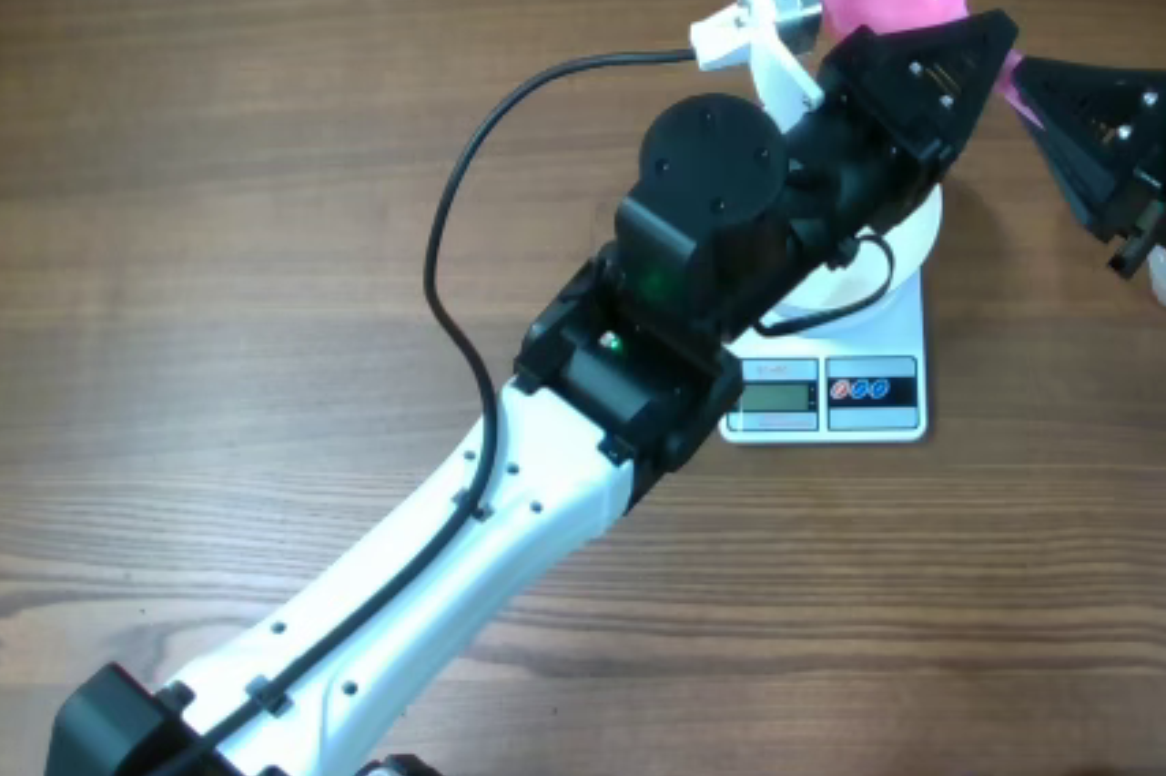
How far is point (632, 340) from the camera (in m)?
0.52
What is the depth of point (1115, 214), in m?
0.57
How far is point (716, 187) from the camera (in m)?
0.46
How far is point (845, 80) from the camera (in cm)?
53.0
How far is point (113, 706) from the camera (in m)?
0.40
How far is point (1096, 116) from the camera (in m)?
0.60
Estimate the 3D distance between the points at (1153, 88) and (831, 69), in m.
0.15
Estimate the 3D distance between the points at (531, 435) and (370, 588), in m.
0.08
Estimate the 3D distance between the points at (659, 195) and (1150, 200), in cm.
22.2
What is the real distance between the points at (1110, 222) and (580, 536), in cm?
28.1
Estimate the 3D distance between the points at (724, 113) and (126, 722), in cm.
29.2
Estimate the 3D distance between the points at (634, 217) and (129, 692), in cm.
23.3
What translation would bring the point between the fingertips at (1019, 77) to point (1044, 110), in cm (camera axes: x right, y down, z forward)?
0.8, 2.0, -1.8
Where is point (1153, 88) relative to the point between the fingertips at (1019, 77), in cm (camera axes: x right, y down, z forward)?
5.5, 1.2, -2.8
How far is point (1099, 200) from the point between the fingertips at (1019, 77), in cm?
7.0
